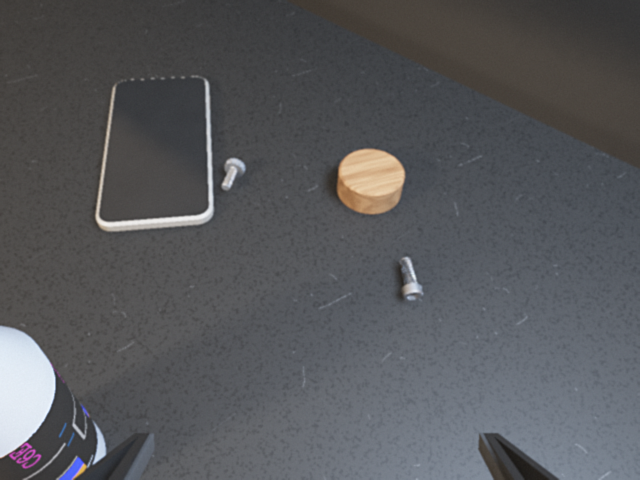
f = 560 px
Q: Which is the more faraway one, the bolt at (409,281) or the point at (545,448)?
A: I'd go with the bolt at (409,281).
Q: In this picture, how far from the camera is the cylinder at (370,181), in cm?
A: Somewhere near 38.3 cm.
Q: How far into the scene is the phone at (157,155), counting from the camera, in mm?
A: 409 mm, roughly.
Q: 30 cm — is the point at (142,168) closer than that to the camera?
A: No
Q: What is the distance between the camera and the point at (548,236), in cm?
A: About 38.7 cm from the camera.
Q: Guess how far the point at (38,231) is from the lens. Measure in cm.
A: The point at (38,231) sits about 37.1 cm away.
